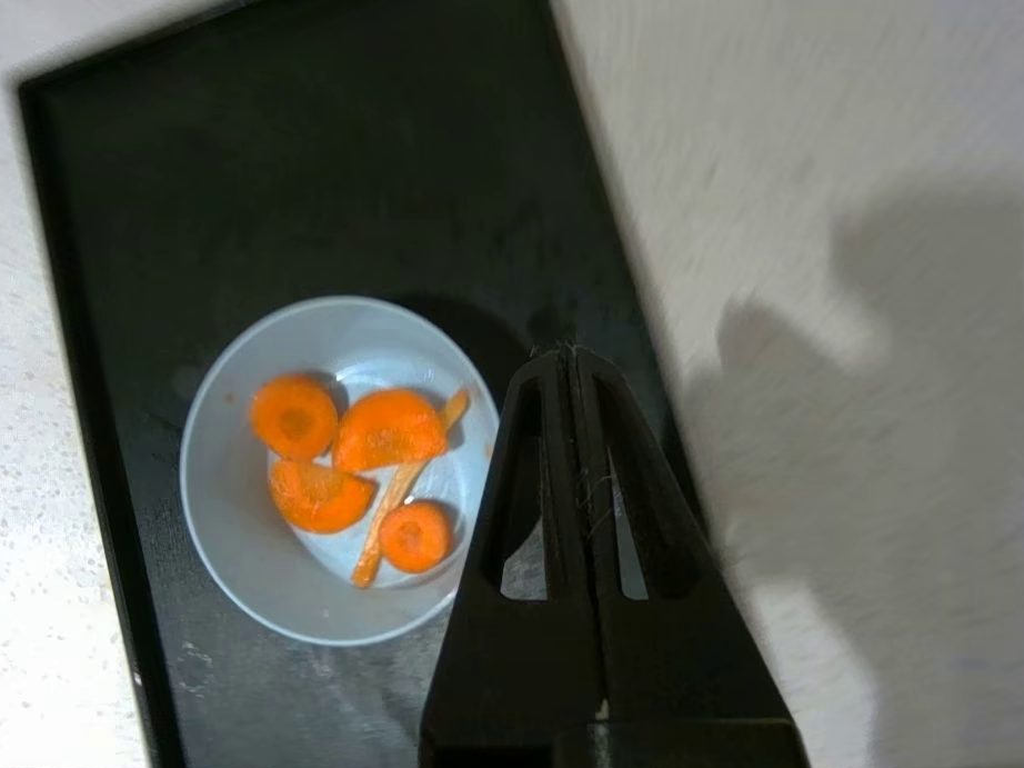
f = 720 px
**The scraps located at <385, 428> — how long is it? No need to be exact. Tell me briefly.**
Around 43 mm, longest side.

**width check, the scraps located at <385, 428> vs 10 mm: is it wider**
Yes.

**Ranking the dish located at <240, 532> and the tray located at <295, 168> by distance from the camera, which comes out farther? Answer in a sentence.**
I'd go with the tray.

